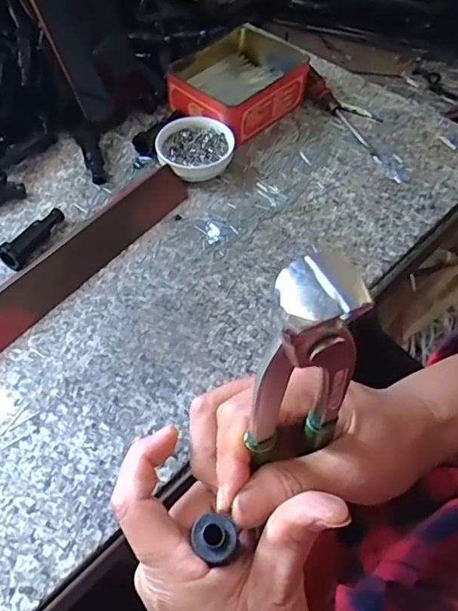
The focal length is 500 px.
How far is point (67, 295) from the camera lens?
0.400 metres

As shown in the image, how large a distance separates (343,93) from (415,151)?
0.372ft

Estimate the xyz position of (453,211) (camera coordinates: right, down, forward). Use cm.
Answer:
(20.2, -8.7, 48.1)

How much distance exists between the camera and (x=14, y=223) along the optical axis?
437mm

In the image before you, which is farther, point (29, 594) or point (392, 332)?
point (392, 332)

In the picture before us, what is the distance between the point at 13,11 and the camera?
1.614ft

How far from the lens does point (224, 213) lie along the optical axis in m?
0.453

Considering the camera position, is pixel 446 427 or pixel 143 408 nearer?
pixel 446 427

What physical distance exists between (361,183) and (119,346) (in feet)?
0.902

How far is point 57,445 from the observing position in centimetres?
33.1

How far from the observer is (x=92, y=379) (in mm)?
357

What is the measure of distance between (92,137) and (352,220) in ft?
0.847

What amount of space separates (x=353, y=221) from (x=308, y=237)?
0.046 metres

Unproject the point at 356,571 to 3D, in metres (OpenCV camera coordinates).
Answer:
(0.094, 0.201, 0.406)

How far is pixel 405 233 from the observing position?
45.0 centimetres

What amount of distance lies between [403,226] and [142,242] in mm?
228

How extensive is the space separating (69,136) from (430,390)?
16.36 inches

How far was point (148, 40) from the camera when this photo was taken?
1.704 feet

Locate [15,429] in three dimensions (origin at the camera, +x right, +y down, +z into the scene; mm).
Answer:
(-146, 84, 334)

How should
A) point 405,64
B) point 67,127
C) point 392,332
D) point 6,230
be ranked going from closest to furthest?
point 6,230
point 67,127
point 405,64
point 392,332

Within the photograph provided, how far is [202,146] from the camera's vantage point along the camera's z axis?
47.7 cm

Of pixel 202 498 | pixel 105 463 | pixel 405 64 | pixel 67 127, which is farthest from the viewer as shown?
pixel 405 64

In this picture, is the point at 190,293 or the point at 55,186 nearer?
the point at 190,293
